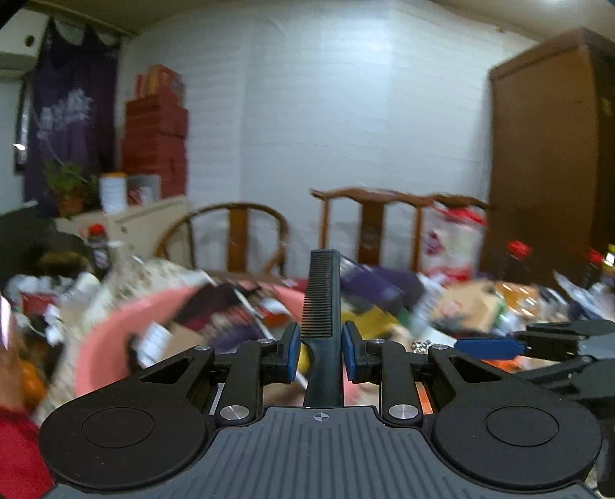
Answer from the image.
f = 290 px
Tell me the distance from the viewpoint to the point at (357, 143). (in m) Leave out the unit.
1.403

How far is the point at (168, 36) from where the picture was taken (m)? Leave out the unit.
1.237

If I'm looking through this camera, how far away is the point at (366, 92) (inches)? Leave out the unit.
51.7

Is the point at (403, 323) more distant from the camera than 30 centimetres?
Yes.

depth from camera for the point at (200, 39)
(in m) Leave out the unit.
1.262

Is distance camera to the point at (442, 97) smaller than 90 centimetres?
No.

